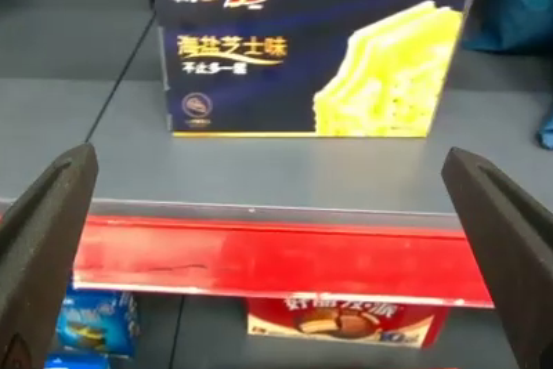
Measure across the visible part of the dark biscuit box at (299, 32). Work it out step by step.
Physical span ≈ 17.3 cm
Endpoints: (159, 32), (461, 32)
Span in pixels = 461 - 159 = 302 px
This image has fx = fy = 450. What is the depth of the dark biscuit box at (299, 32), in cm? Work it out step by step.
Distance = focal length * physical span / span in pixels = 450 * 17.3 / 302 = 25.8 cm
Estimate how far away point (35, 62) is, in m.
0.382
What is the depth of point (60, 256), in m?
0.096
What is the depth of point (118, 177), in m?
0.269
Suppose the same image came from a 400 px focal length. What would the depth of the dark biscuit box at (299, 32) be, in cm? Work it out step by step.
Distance = focal length * physical span / span in pixels = 400 * 17.3 / 302 = 22.9 cm
